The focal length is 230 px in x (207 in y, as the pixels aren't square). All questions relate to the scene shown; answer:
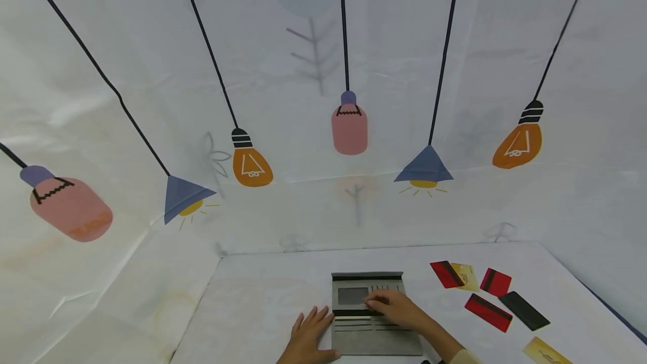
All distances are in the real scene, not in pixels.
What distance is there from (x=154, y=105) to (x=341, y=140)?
0.380 meters

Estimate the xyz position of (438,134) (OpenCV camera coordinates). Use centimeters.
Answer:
(24.8, -11.7, 50.1)

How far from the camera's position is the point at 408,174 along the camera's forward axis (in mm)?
571

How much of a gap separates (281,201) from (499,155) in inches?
21.33

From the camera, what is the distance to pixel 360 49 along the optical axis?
0.414m

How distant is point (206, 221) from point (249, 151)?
28.4cm

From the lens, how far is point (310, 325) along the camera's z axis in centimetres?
52.3

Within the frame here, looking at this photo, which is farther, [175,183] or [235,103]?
[175,183]

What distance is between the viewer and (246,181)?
0.594 meters

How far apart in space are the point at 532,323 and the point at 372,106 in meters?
0.636

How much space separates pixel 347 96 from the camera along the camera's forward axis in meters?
0.461

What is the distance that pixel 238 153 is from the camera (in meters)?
0.547

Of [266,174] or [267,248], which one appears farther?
[267,248]

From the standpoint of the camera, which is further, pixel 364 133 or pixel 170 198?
pixel 170 198

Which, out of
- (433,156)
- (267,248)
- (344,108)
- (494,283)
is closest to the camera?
(344,108)

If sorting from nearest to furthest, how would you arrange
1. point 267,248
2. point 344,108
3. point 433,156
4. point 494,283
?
1. point 344,108
2. point 433,156
3. point 494,283
4. point 267,248

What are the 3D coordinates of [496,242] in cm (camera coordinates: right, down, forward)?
(53.0, 20.4, 71.1)

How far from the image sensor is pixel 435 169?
553 mm

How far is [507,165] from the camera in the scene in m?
0.549

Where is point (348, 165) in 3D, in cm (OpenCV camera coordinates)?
(5.9, -4.8, 55.8)

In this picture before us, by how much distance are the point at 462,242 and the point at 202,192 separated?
0.788 meters

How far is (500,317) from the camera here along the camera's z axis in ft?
1.736

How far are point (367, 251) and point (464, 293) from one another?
273 mm
